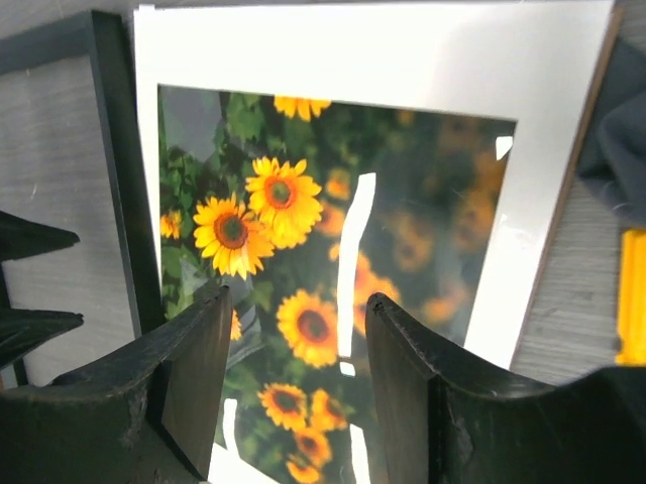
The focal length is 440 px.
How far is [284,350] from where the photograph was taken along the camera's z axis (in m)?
0.318

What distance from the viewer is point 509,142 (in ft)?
0.699

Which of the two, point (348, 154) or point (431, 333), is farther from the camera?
point (348, 154)

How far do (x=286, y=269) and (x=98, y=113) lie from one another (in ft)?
0.641

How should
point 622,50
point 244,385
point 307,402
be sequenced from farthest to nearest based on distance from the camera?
point 244,385 → point 307,402 → point 622,50

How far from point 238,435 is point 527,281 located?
27.0 centimetres

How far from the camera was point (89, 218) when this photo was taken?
413 mm

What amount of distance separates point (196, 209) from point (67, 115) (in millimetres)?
177

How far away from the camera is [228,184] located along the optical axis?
12.16 inches

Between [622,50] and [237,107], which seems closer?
[622,50]

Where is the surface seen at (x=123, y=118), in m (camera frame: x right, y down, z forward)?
(-0.157, -0.097, 0.336)

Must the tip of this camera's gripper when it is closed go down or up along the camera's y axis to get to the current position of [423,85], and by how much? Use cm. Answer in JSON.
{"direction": "up", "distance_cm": 10.0}

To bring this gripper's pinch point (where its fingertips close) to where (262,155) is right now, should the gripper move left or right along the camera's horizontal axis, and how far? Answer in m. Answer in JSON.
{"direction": "left", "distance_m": 0.031}

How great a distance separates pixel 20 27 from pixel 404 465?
19.58 inches

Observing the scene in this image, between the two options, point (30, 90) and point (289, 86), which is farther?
point (30, 90)

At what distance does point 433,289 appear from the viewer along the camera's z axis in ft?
0.817

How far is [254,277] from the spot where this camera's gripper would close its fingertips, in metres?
0.173

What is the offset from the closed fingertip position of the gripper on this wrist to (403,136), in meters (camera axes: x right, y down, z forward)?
(0.052, -0.077, 0.088)

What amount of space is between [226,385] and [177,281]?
0.097 meters

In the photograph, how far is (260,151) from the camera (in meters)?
0.288

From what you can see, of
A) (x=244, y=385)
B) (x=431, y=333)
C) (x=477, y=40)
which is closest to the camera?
(x=431, y=333)

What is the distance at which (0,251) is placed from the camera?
1.155 ft

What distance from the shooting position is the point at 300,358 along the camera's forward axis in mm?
312

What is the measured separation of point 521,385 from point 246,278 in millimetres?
265

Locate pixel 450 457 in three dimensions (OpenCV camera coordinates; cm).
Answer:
(1.8, 3.1, 6.3)

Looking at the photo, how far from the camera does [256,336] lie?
33.0 centimetres

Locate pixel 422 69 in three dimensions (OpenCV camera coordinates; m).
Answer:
(0.050, -0.088, 0.224)
